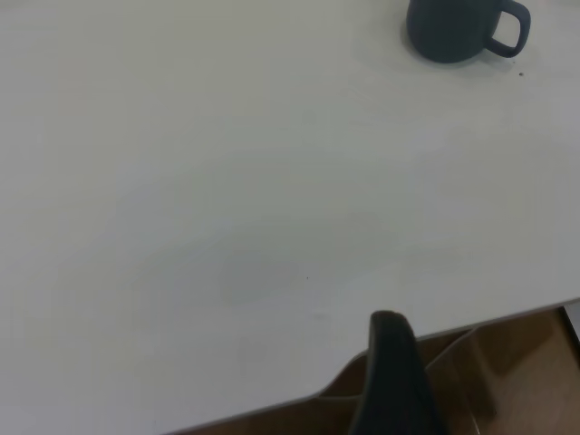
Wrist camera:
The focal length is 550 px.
camera to the point at (169, 324) longer than camera to the point at (289, 64)? True or false?
false
camera to the point at (244, 50) longer than camera to the point at (224, 391)? True or false?
true
camera to the point at (260, 28) longer than camera to the point at (336, 198)? True or false?
true
What's the distance to the point at (102, 100) from the camera position? [cm] Roughly is fine. Digits only.
57
How far is the point at (224, 391) located from the point at (336, 198)? [cm] Roughly is fine. Digits only.
20
The point at (289, 64) to the point at (260, 28), how far? [cm] Roughly is fine. Digits only.
6
What is the Euclidean distance between the point at (169, 324) and the point at (102, 100)? [cm] Roughly is fine. Digits only.
25
